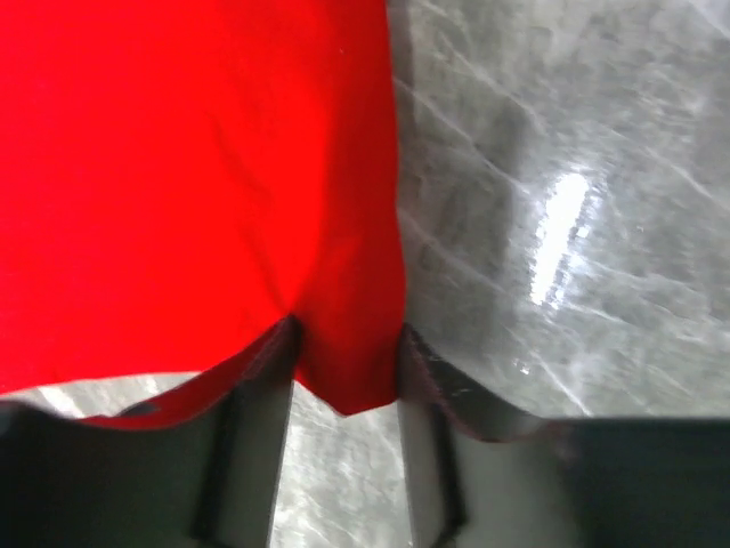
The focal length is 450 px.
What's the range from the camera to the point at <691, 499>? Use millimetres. 30 millimetres
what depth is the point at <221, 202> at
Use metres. 0.142 metres
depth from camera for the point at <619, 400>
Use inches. 5.6 inches
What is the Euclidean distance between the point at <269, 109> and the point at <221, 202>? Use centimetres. 3.3 centimetres
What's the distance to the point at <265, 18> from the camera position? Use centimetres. 12.0 centimetres
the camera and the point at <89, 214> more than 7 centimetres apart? yep
